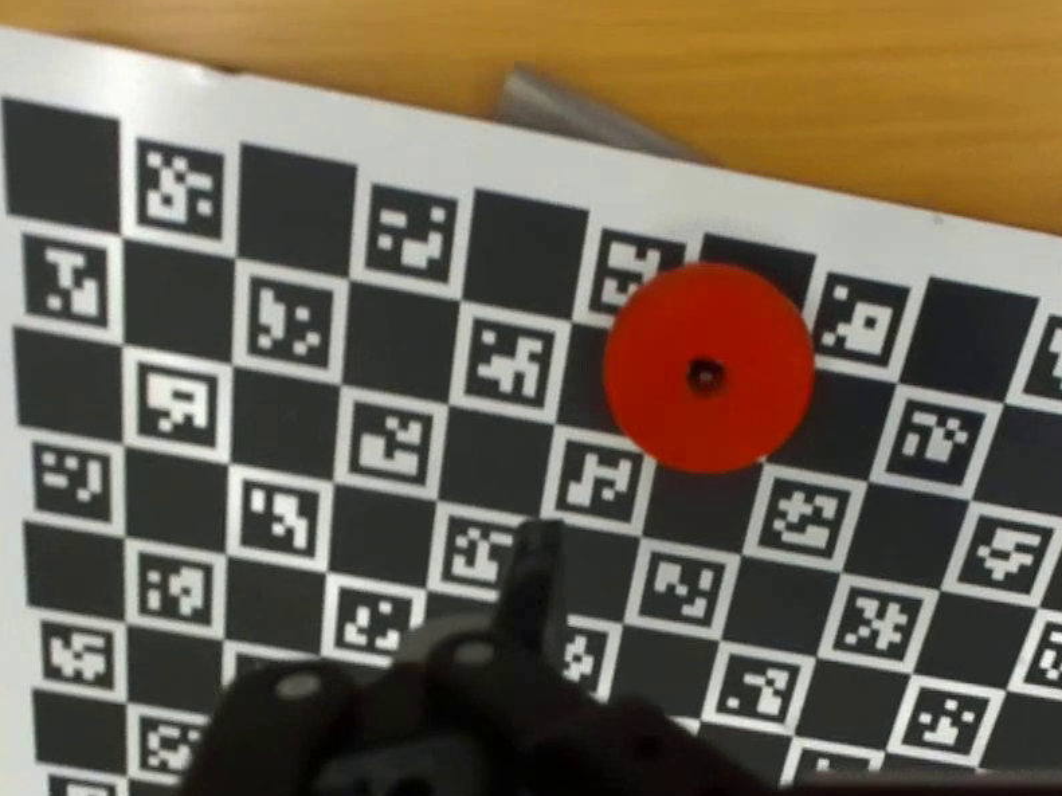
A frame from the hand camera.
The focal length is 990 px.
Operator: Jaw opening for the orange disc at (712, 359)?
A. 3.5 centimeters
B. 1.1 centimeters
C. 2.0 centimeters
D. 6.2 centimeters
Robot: A
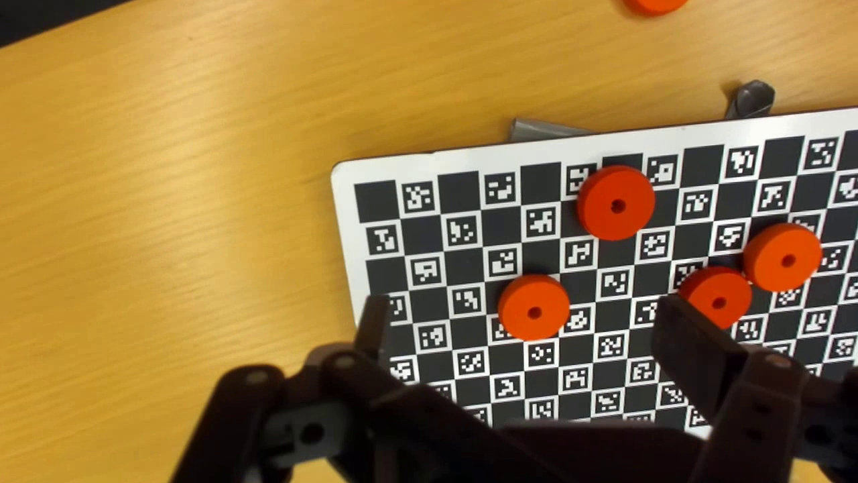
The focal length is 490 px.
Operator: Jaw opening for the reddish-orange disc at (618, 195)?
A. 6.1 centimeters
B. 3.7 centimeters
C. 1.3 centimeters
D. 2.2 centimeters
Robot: B
